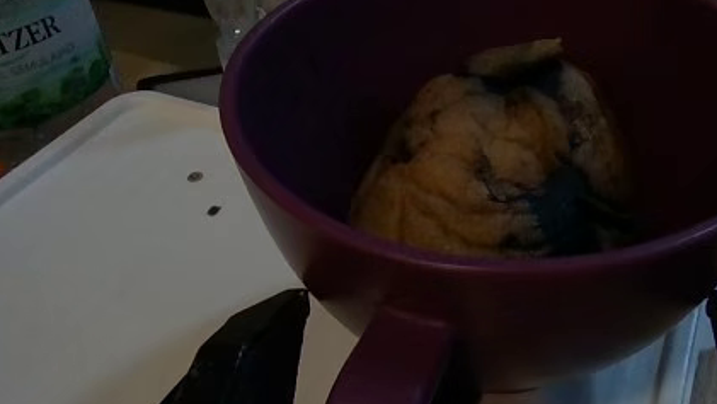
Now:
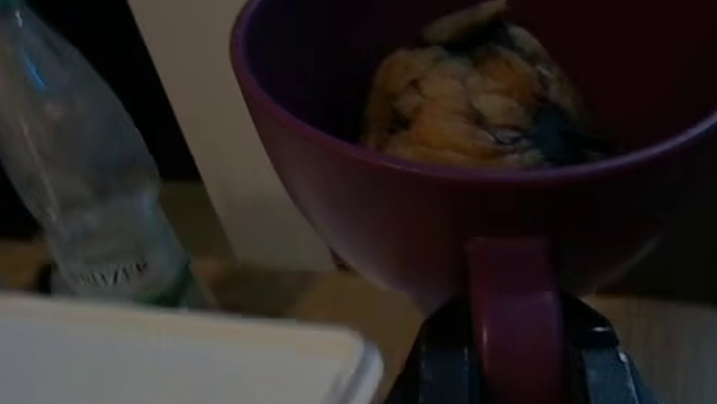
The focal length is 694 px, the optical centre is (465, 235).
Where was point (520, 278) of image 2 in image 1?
on the gripper
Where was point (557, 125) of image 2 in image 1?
moved
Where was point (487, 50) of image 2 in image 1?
moved
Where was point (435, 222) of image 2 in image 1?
on the gripper
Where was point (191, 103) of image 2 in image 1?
out of view
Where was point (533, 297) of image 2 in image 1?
on the gripper
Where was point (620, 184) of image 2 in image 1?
on the gripper
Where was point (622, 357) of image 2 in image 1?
on the gripper
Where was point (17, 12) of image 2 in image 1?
out of view
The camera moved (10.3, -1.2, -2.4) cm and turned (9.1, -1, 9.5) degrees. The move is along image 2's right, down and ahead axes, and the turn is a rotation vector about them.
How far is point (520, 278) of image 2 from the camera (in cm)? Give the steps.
In image 1: it moves with the camera, so can't triangulate
Depth: about 9.3 cm
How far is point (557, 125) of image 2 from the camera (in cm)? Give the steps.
In image 1: it moved, so can't triangulate
Depth: about 15.3 cm
